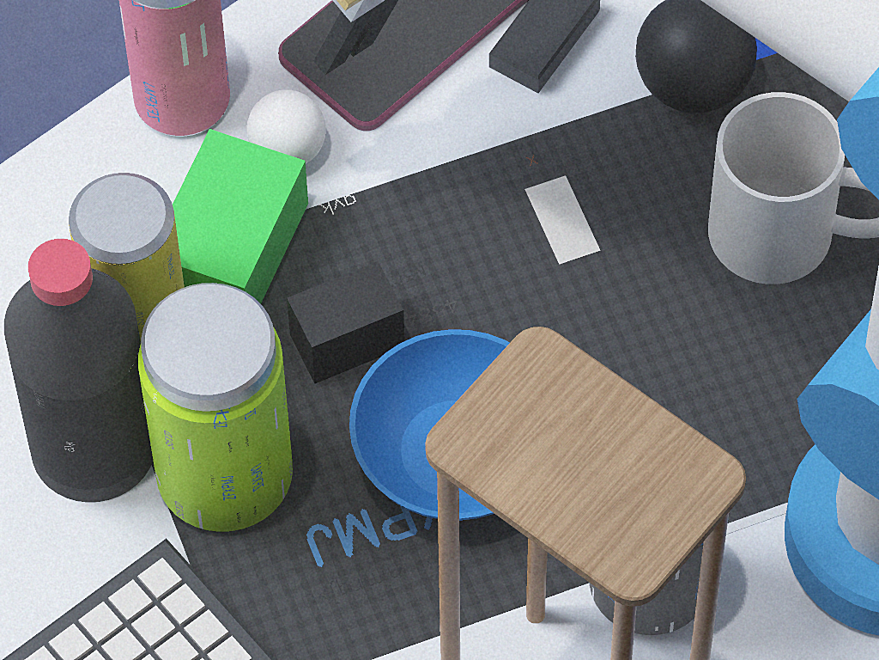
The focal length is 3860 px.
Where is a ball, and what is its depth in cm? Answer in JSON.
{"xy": [694, 56], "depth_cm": 206.2}
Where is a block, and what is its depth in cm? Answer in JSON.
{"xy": [238, 213], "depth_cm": 203.5}
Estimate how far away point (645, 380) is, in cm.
203.5
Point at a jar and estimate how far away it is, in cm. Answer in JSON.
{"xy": [215, 406], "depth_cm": 187.3}
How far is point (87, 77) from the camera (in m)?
2.651
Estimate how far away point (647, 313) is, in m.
2.054
